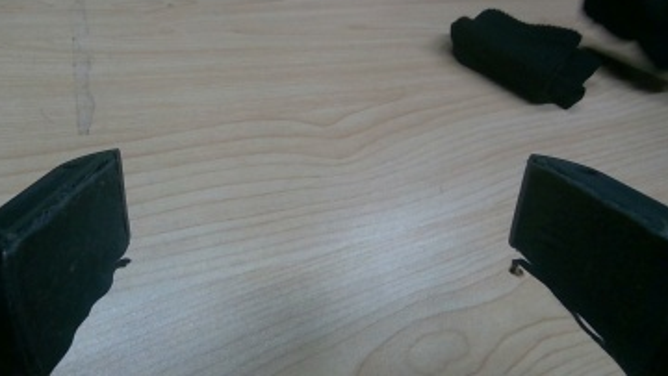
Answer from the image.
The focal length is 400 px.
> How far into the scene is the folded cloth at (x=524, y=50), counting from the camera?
Estimated at 26.3 cm.
